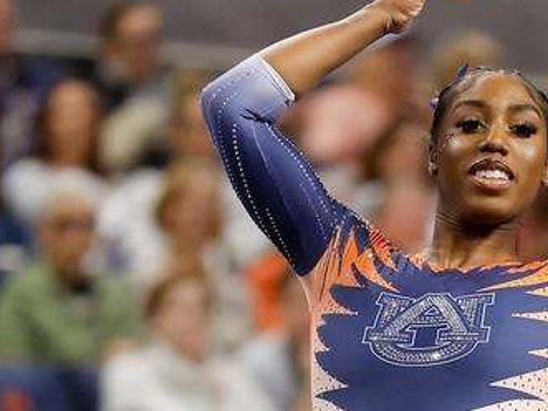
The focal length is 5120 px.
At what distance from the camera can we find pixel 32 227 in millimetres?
18282

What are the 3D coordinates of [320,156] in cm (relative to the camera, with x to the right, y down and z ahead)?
(18, -19, 1941)

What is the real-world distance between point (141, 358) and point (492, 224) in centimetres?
811

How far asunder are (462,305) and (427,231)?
32.3 feet

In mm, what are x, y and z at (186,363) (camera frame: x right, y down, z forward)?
(-285, 514, 16654)

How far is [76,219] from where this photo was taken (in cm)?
1659

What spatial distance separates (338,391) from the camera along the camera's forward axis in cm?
812

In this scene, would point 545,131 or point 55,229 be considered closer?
point 545,131

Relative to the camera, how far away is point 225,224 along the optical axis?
18641mm

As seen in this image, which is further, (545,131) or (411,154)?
(411,154)

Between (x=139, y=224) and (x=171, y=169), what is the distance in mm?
266

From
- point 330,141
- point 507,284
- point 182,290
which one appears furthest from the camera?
point 330,141

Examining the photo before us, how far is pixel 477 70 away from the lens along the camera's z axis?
841cm

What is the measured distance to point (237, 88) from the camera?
8290 millimetres

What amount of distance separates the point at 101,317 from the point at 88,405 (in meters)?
0.80

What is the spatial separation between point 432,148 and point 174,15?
43.5 ft

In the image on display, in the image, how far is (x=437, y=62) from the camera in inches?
754

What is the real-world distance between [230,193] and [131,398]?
3290 mm

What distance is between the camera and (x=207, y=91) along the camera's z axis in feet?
27.4

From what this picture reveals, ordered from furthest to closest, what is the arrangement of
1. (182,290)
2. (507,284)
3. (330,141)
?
(330,141) → (182,290) → (507,284)

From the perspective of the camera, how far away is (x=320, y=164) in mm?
19361

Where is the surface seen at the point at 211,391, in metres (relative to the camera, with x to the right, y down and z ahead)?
(-0.20, 0.61, 16.64)

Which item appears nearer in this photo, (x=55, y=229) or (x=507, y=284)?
(x=507, y=284)
